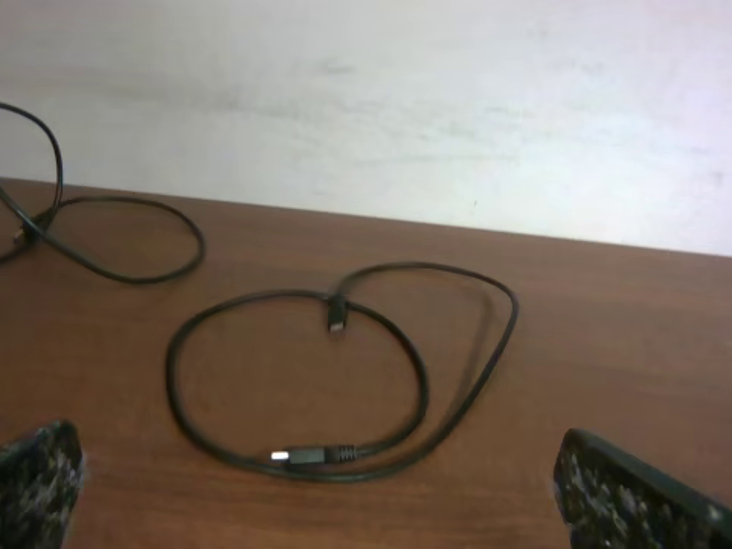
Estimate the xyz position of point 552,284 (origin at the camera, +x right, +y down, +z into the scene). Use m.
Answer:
(0.195, 0.010, 0.536)

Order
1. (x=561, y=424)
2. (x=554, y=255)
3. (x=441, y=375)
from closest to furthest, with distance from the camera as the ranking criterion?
1. (x=561, y=424)
2. (x=441, y=375)
3. (x=554, y=255)

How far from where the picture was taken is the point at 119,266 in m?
0.46

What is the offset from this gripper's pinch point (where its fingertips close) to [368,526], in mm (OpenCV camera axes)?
(9, 104, 174)

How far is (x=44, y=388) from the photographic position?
0.32 m

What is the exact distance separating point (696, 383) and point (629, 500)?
41.0 centimetres

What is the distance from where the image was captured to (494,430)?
0.34 m

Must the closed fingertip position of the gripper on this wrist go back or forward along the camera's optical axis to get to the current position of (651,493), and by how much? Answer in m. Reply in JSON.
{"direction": "back", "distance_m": 0.020}

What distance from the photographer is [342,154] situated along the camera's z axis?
0.59 meters

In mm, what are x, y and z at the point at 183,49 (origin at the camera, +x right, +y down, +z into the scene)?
(-203, -251, 536)

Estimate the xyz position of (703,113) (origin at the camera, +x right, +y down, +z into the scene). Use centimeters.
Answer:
(36.9, -17.7, 56.8)

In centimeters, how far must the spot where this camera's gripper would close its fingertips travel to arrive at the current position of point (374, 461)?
22.8

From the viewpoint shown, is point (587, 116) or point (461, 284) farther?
point (587, 116)

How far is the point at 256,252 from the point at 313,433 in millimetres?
251

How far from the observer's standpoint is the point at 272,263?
50.4cm

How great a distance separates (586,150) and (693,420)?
327mm

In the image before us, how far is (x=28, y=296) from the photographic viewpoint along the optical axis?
404 millimetres

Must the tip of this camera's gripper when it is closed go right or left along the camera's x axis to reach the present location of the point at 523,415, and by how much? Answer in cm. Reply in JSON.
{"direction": "right", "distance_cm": 11.9}

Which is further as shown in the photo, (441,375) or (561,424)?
(441,375)

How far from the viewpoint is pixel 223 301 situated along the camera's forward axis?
0.43 m

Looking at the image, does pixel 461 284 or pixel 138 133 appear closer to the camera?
pixel 461 284

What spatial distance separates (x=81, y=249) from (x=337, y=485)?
36.5 centimetres

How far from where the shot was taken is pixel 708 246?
2.121ft

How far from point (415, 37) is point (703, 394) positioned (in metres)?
0.42

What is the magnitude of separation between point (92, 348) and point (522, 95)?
1.634 ft

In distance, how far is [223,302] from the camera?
42.9cm

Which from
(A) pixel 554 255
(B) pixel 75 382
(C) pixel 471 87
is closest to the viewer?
(B) pixel 75 382
